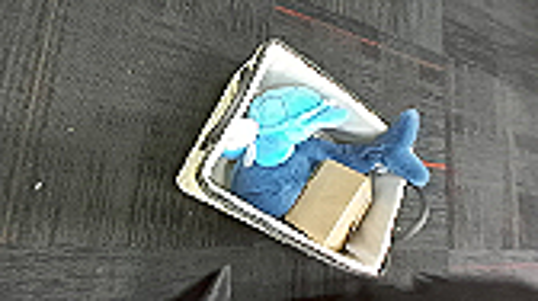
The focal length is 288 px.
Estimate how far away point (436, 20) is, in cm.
96.7
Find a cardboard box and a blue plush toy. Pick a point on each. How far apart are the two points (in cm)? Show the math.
Cardboard box: pixel (331, 203), depth: about 48.8 cm
Blue plush toy: pixel (289, 148), depth: about 46.7 cm
Gap in the image plane: about 11.7 cm
Depth gap = 48.8 - 46.7 = 2.1 cm
Straight-line distance = sqrt(gap in the image plane^2 + depth gap^2) = sqrt(11.7^2 + 2.1^2) = 11.9 cm
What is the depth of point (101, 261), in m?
0.497
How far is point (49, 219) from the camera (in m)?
0.473
